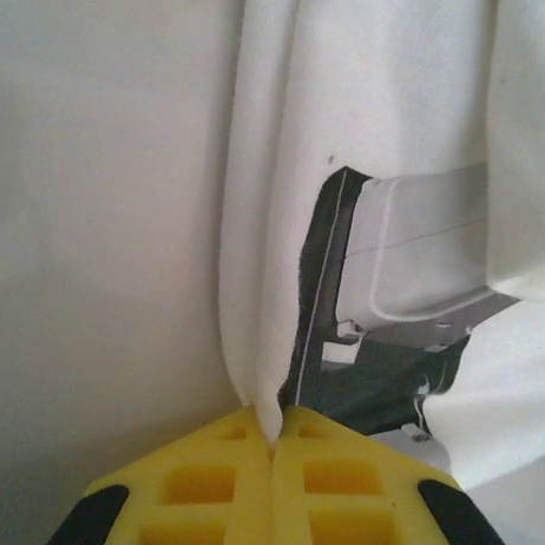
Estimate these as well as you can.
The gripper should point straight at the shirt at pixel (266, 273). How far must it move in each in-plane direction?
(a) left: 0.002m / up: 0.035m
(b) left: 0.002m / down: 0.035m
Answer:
(a)
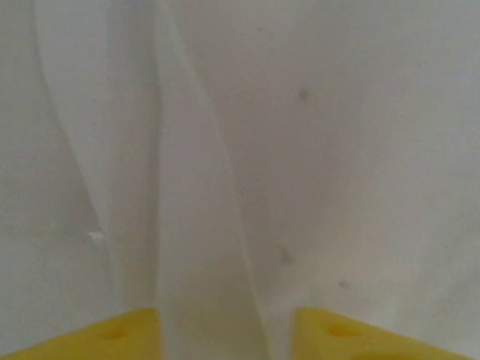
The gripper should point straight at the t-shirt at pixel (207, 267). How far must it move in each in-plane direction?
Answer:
Left: 0.004m / up: 0.008m
